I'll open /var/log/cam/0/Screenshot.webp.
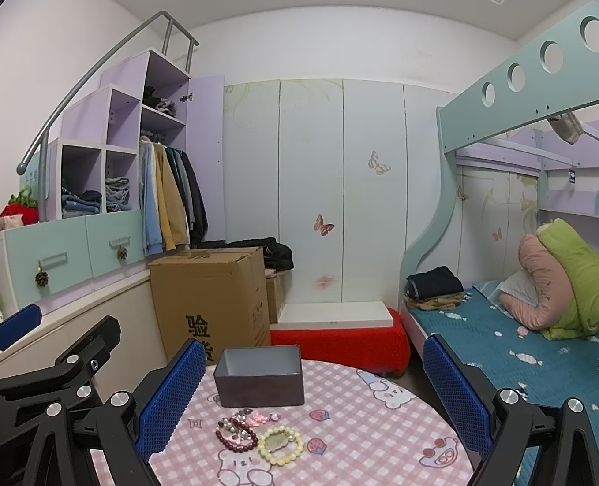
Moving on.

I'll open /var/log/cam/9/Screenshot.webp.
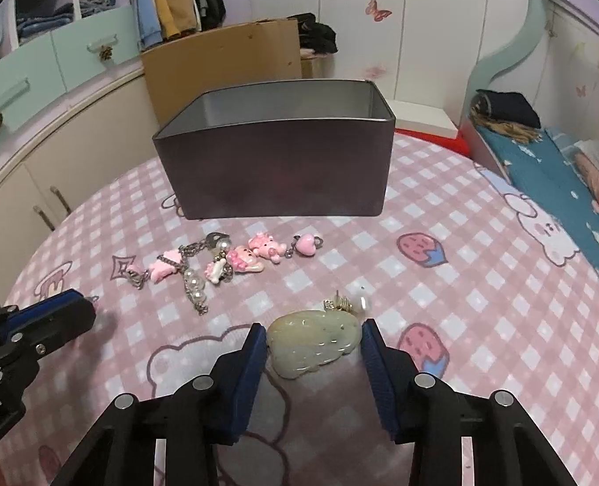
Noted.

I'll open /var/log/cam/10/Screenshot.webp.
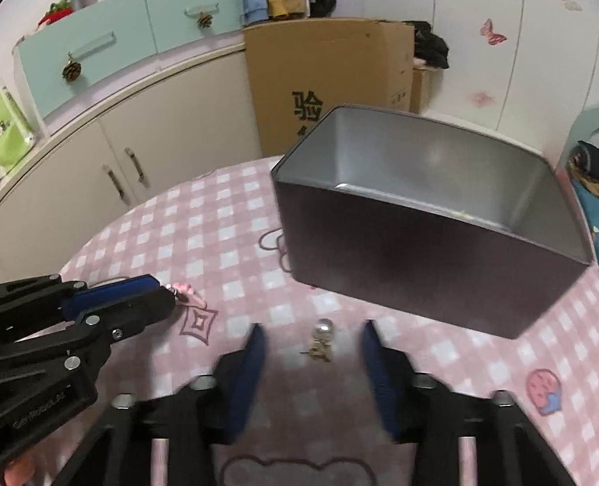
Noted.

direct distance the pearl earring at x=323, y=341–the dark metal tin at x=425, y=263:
61 millimeters
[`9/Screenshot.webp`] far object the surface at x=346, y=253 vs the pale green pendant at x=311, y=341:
the surface at x=346, y=253
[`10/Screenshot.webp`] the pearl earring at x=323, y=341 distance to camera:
125 millimeters
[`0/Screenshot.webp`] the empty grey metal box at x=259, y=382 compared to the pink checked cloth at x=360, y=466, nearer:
the pink checked cloth
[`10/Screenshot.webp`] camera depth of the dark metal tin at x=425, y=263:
102 millimeters
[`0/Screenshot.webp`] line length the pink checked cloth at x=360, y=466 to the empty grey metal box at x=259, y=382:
201 millimeters
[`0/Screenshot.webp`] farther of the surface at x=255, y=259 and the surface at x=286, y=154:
the surface at x=286, y=154
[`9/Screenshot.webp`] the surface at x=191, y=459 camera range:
45 millimeters
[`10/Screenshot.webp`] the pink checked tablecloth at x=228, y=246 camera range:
178 millimeters
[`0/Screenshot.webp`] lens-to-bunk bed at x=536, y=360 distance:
728 millimeters
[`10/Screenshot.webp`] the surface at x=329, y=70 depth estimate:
624 millimeters
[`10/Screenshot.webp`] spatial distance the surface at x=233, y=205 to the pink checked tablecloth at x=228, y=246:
43 millimeters
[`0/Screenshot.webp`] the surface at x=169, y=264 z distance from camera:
1026 millimeters
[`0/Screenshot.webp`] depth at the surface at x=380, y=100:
1538 millimeters
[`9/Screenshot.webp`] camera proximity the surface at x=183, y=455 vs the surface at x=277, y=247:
the surface at x=183, y=455
